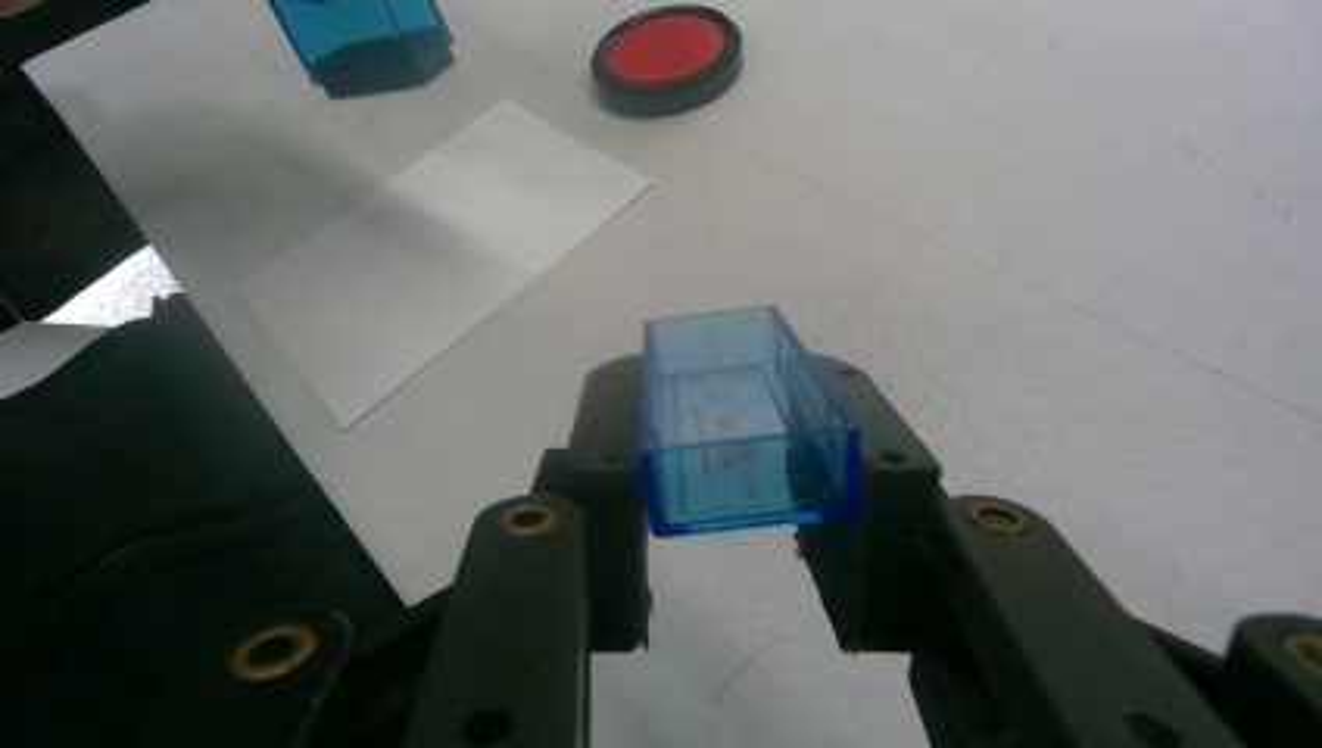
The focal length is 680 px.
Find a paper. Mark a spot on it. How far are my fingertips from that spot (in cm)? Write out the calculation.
Where the fingertips would meet: pixel (713, 412), depth ≈ 11.2 cm
Paper: pixel (378, 291), depth ≈ 26.7 cm
Forward = object depth - fingertip depth = 26.7 - 11.2 = 15.5 cm
Right of the fingertips ≈ -12.0 cm
Down from the fingertips ≈ -3.9 cm
Distance = √(forward² + right² + down²) = √(15.5² + (-12.0)² + (-3.9)²) = 20.0 cm
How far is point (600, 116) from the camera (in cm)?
30.5
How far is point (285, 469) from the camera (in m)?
0.230
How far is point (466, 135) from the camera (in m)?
0.316
